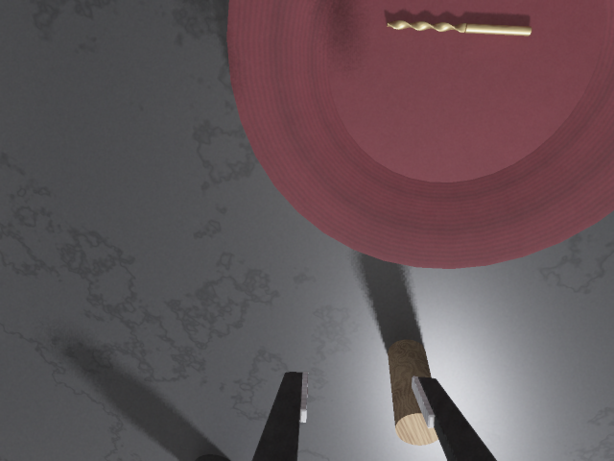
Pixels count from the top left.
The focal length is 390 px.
Question: Please report the left/right offset of the cylinder from the gripper. Reply in plain English.
Answer: From here, 3.2 centimeters to the right.

Question: Please report the left/right offset of the plate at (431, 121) from the gripper. Reply in plain English.
Answer: From here, 4.0 centimeters to the right.

Question: Please report the left/right offset of the drill bit from the gripper. Reply in plain English.
Answer: From here, 4.9 centimeters to the right.

